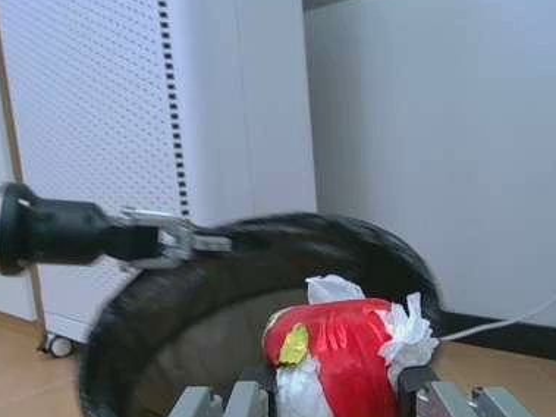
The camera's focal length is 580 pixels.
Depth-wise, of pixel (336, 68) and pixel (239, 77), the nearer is pixel (239, 77).
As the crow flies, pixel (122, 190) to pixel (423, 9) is 0.619 m.
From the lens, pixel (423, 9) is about 1.049 m away.
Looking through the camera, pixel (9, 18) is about 1.121 m away.
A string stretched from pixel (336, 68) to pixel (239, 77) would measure 0.382 m.
